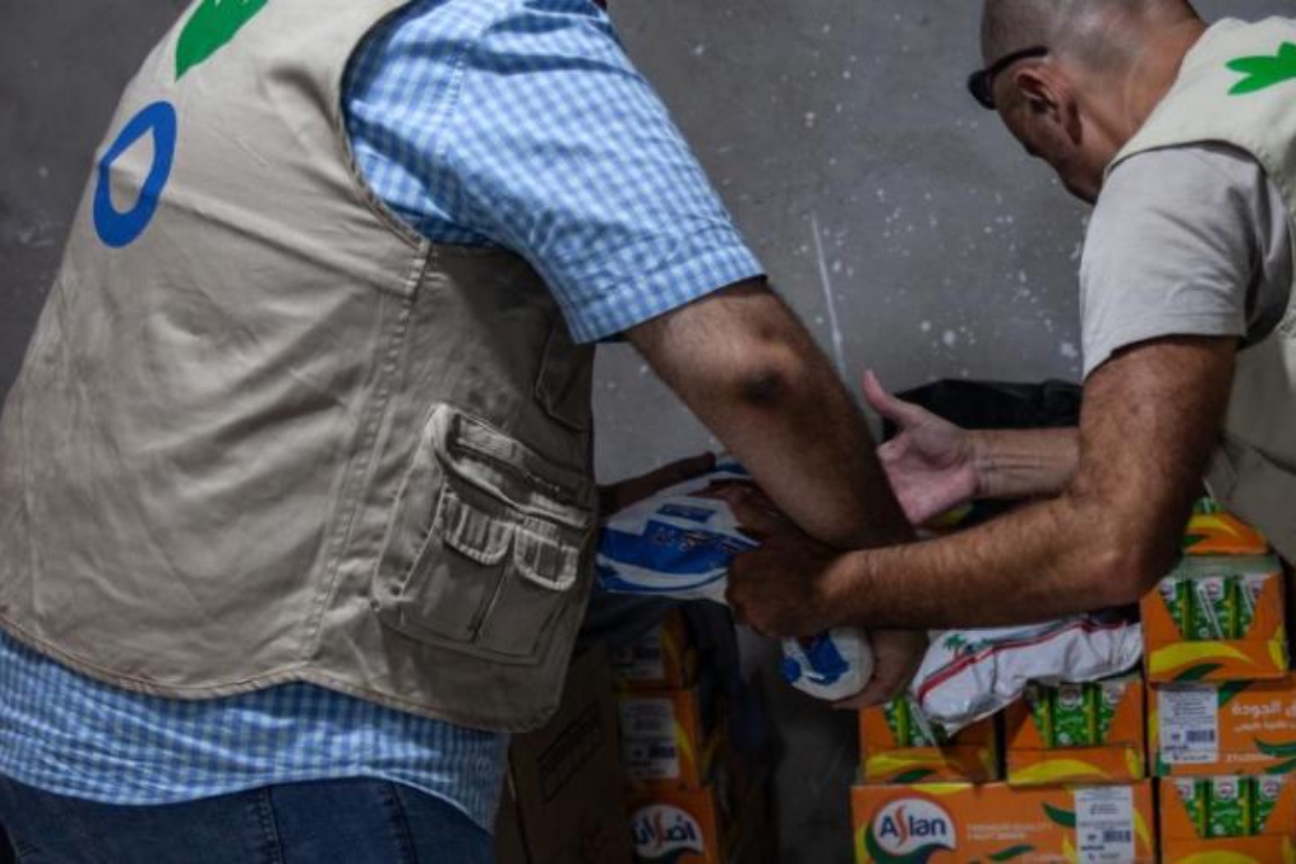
From the viewpoint of this photo, the white plastic bag near (698, 572) is 2.1m away.
The distance of the cardboard box near (1293, 724) from the white plastic bag near (698, 572) is about 1.0m.
The cardboard box near (1293, 724) appears at a camera distance of 2.8m.
